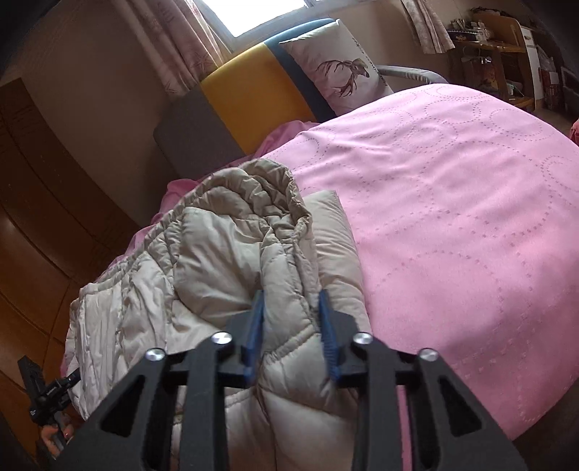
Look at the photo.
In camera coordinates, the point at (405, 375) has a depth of 2.4 inches.
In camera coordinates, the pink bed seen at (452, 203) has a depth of 7.2 inches.
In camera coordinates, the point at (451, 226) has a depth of 6.6 inches.
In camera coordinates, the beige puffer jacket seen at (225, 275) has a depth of 5.9 inches.
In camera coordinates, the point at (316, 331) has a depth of 4.0 inches.
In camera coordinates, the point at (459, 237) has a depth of 6.2 inches.
